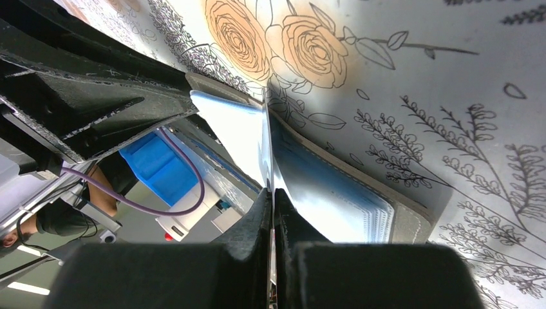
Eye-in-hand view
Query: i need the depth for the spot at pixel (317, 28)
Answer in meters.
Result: Roughly 0.079 m.
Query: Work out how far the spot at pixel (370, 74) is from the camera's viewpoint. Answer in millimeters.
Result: Roughly 77 mm.
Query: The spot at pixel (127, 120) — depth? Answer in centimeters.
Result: Roughly 17.5 cm.
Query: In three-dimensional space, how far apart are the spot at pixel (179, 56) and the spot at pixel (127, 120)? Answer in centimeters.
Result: Roughly 5.3 cm.
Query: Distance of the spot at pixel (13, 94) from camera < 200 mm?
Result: Yes.
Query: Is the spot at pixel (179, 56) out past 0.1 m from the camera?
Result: Yes.
